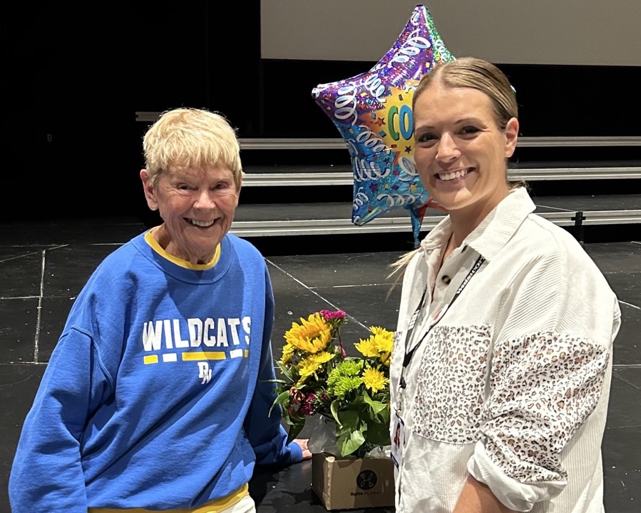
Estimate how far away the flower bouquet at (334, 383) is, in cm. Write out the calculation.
Endpoints: (341, 310), (341, 457)
True span ≈ 35.8 cm
Span in pixels = 457 - 310 = 147 px
Focal length ≈ 810 px
Distance from the camera = focal length × true span / span in pixels = 810 × 35.8 / 147 = 197.3 cm
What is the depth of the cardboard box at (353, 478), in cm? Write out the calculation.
Endpoints: (311, 482), (394, 482)
True span ≈ 20.7 cm
Span in pixels = 394 - 311 = 83 px
Distance from the camera = focal length × true span / span in pixels = 810 × 20.7 / 83 = 202.0 cm
